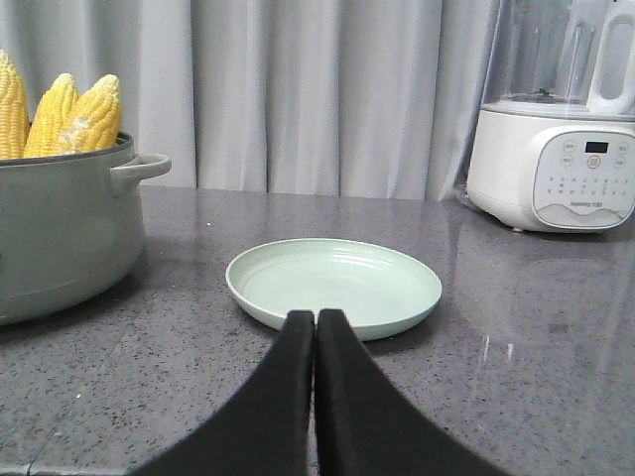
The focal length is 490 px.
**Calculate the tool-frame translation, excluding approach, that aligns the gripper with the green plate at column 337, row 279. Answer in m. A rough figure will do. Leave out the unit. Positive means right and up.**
(0.02, -0.16)

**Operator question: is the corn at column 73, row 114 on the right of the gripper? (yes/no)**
No

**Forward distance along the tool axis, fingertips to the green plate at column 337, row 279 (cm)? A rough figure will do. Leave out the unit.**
34

